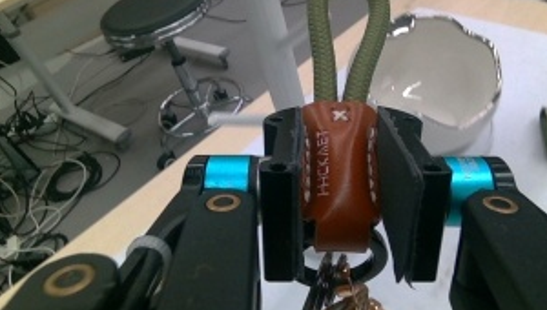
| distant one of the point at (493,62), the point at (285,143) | The point at (493,62). |
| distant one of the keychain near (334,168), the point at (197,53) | The point at (197,53). |
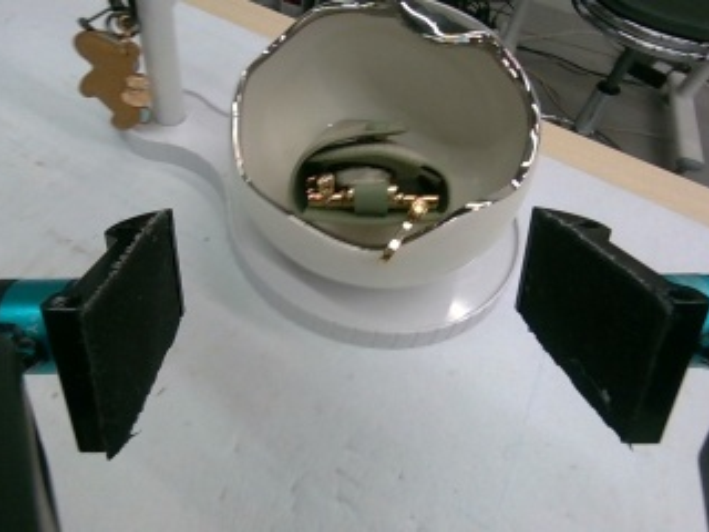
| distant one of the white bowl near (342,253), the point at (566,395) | The point at (566,395). |
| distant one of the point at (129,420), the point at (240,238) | The point at (240,238). |
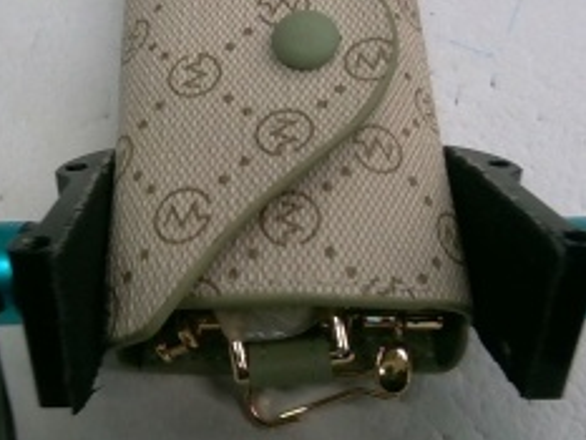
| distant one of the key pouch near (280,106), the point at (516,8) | The point at (516,8). |
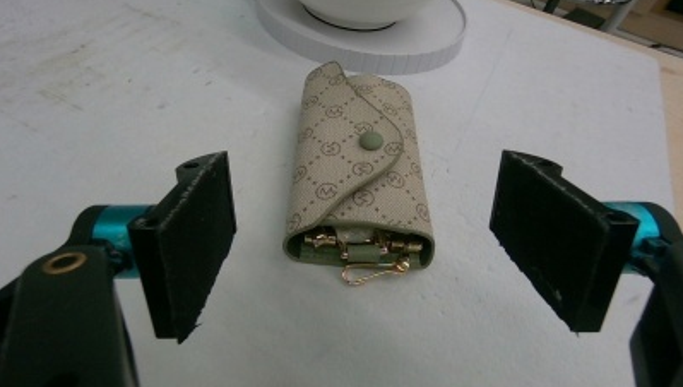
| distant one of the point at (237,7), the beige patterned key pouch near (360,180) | The point at (237,7). |
